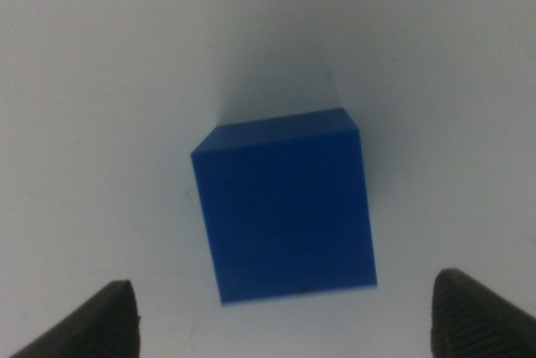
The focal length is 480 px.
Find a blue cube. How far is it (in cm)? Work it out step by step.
Pixel: (284, 206)
Edge pixels: (203, 215), (367, 196)
Apparent size = sqrt((367 - 203)**2 + (215 - 196)**2) = 165 px
True size ~ 5.0 cm
Depth = focal length * true size / apparent size = 480 * 5.0 / 165 = 14.5 cm
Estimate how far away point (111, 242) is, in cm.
20.6
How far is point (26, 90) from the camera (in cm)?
19.0
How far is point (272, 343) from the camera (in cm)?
21.6
